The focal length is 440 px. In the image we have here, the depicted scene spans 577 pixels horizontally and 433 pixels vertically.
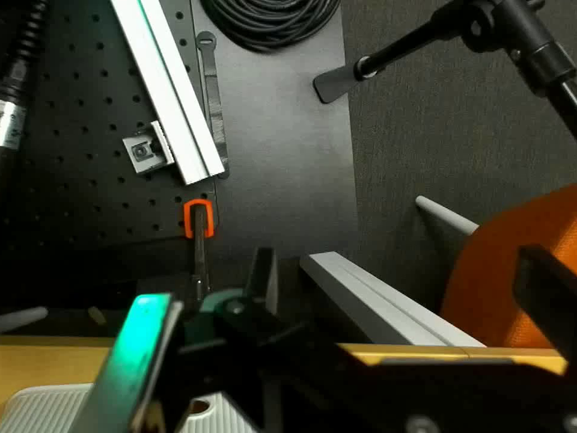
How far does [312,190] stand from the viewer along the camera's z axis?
49.1cm

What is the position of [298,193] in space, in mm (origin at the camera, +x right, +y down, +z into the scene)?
(11, -25, 489)

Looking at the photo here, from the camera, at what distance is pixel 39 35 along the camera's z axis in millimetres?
422

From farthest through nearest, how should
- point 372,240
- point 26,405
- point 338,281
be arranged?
point 372,240
point 338,281
point 26,405

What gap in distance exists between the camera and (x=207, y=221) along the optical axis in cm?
46.0

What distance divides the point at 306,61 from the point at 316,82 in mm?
26

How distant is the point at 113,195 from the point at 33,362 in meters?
0.182

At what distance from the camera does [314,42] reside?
0.477 m

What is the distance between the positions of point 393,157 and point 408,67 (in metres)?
0.268

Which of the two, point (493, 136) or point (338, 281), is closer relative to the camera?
point (338, 281)

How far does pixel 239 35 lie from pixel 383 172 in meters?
0.904

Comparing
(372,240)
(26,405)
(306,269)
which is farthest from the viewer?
(372,240)

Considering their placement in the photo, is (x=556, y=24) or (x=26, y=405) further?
(x=556, y=24)

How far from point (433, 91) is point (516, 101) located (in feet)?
0.956

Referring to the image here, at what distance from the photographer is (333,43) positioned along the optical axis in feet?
1.579

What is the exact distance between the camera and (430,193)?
1.330 m

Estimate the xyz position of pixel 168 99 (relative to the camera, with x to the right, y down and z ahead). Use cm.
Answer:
(-11.4, -11.2, 43.3)

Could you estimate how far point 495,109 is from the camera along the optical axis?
1343 millimetres

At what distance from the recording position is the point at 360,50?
4.170ft

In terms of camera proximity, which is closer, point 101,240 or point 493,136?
point 101,240

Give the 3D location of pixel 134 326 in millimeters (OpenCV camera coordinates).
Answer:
(-36, 26, 106)

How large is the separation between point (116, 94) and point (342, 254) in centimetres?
94.3

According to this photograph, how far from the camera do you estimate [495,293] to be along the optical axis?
0.823 m
